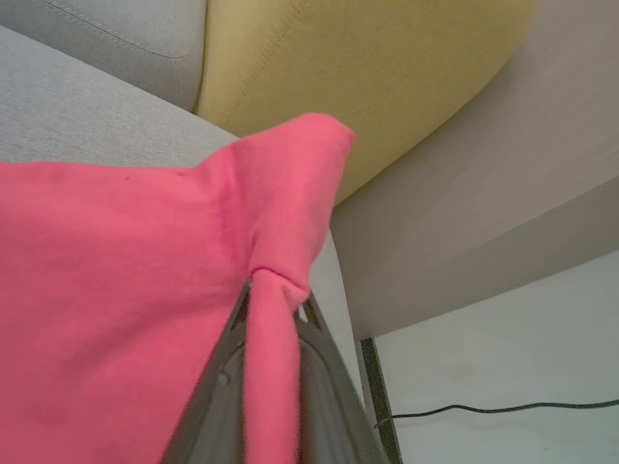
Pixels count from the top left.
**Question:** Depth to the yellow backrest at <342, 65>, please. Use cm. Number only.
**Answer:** 39.3

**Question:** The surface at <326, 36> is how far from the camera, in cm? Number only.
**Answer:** 37.0

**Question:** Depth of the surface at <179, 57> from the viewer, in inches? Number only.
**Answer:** 18.0

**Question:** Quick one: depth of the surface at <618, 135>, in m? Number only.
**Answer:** 0.357

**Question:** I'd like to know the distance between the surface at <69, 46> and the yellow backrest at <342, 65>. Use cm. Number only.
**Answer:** 32.2

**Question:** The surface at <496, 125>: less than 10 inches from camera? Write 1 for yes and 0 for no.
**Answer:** 0

